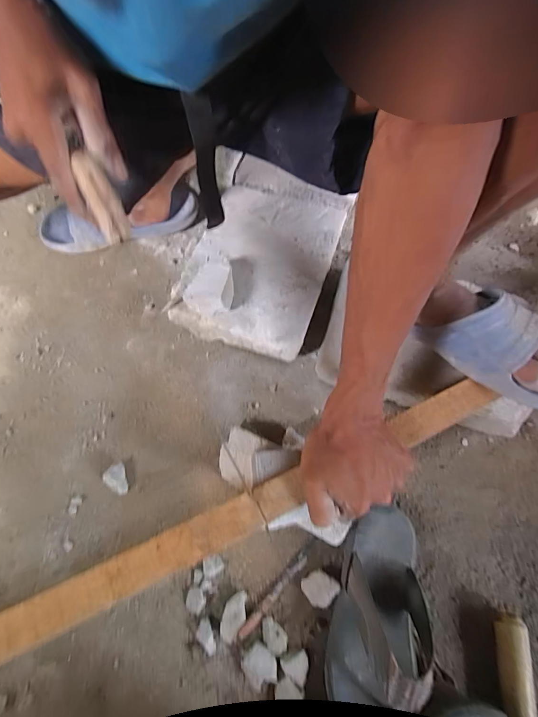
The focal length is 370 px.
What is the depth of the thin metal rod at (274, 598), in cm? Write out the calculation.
Edges: (306, 555), (237, 641)
Physical span ≈ 14.2 cm
Apparent span = √((306 - 237)² + (641 - 555)²) = 110 px
Depth = focal length · physical span / apparent span = 370 · 14.2 / 110 = 47.8 cm
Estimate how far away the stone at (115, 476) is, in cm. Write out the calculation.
Edges: (120, 461), (119, 495)
Physical span ≈ 4.8 cm
Apparent span = √((120 - 119)² + (495 - 461)²) = 34 px
Depth = focal length · physical span / apparent span = 370 · 4.8 / 34 = 52.2 cm
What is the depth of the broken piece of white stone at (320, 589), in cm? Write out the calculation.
Edges: (303, 577), (331, 604)
Physical span ≈ 5.0 cm
Apparent span = √((331 - 303)² + (604 - 577)²) = 39 px
Depth = focal length · physical span / apparent span = 370 · 5.0 / 39 = 47.4 cm
